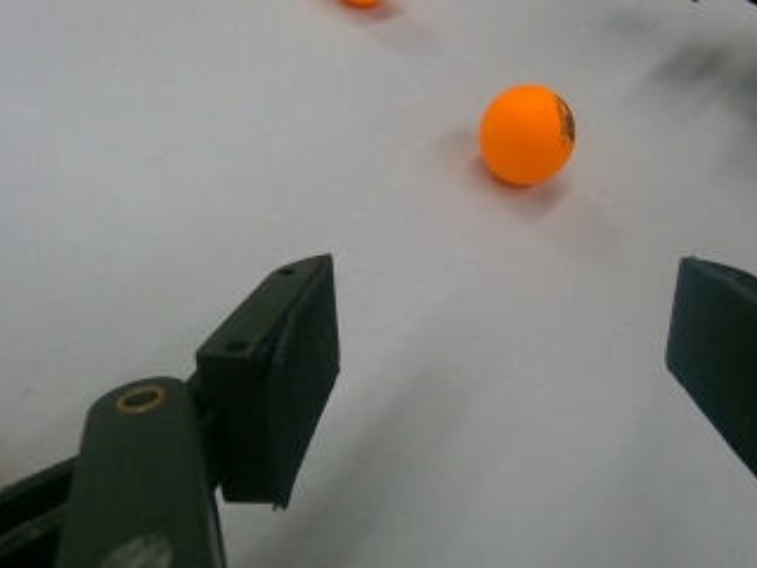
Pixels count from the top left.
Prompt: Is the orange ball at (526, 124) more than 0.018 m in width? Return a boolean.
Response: True

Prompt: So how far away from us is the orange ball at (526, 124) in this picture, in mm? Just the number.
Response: 199

